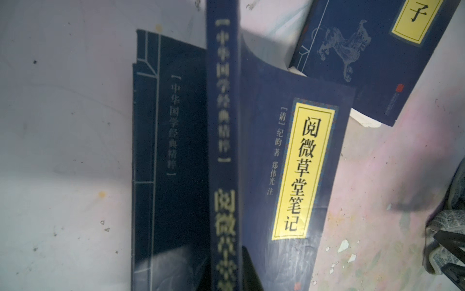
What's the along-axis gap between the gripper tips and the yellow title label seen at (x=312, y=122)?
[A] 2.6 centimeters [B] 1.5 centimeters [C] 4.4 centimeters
[C]
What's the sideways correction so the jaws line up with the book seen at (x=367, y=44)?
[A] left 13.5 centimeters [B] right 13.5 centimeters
[B]
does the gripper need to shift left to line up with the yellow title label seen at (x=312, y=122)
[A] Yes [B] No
[B]
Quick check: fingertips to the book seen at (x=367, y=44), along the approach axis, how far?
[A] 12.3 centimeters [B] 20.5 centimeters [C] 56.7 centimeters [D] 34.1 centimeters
[A]
